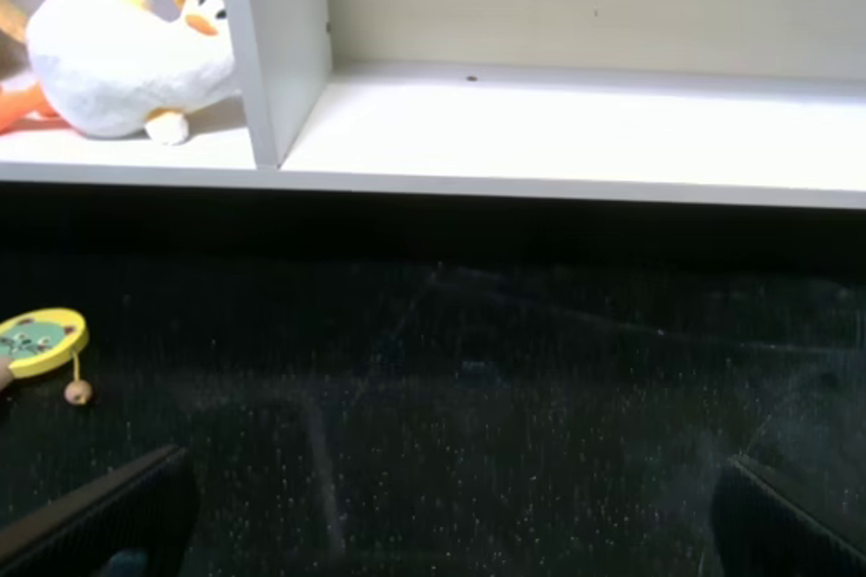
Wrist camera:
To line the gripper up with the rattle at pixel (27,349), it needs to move 0.23 m left.
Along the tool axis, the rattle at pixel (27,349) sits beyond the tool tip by 0.16 m.
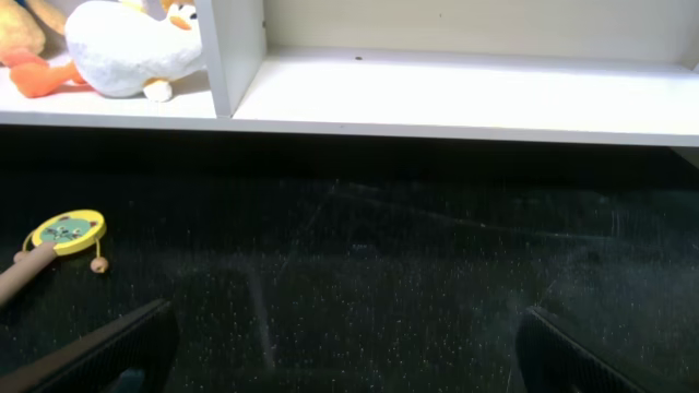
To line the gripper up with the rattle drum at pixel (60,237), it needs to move 0.24 m left.
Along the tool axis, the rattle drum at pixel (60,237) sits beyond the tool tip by 0.16 m.
